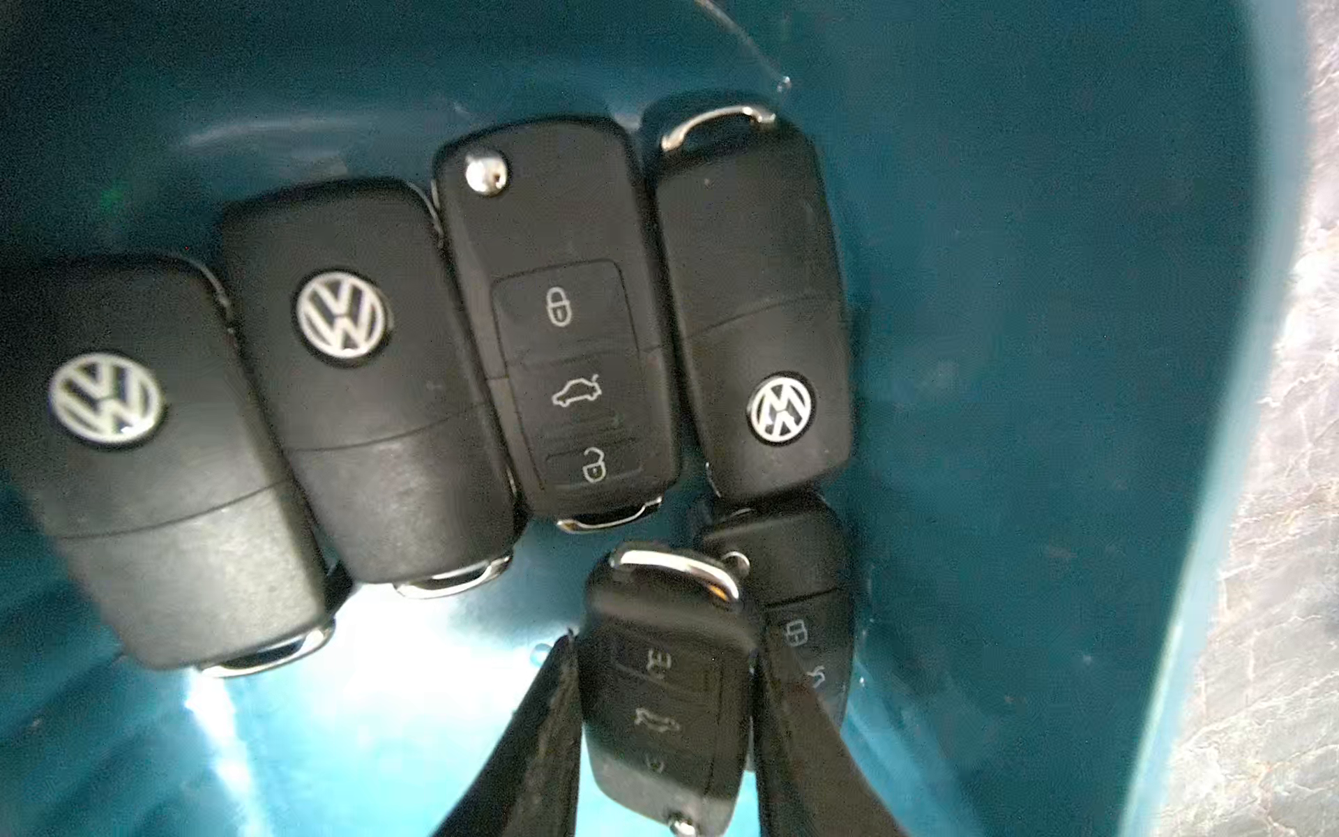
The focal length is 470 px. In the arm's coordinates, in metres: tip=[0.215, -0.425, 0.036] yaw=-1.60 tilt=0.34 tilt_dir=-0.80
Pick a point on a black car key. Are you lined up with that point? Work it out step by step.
Black car key: pixel (664, 695)
Going straight down, the gripper lands at: (668, 666)
Error right in the picture ≈ -0.004 m
Error up in the picture ≈ 0.007 m (measured parallel to the ground, though from here the point appears below the landing spot)
Picture right, in the arm's axes = (cos(yaw), sin(yaw)) = (cos(-1.60), sin(-1.60)) = (-0.029, -1.000)
Picture up, in the arm's axes = (-sin(yaw), cos(yaw)) = (1.000, -0.029)
Move = error right × picture right + error up × picture up = -0.004 × (-0.029, -1.000) + 0.007 × (1.000, -0.029) = (0.007, 0.004) m
Target = tip + move = (0.215, -0.425) + (0.007, 0.004) = (0.222, -0.421) m
Distance to move = √(0.007² + 0.004²) = 0.008 m
Lined up (within 0.02 m)? 0.008 < 0.02, so yes
